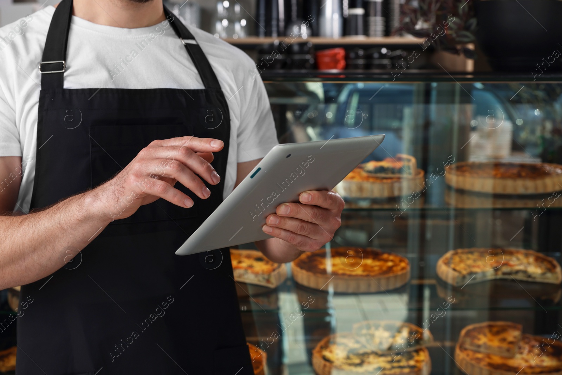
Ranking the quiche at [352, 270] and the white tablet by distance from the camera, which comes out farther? the quiche
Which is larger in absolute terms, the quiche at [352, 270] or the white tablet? the white tablet
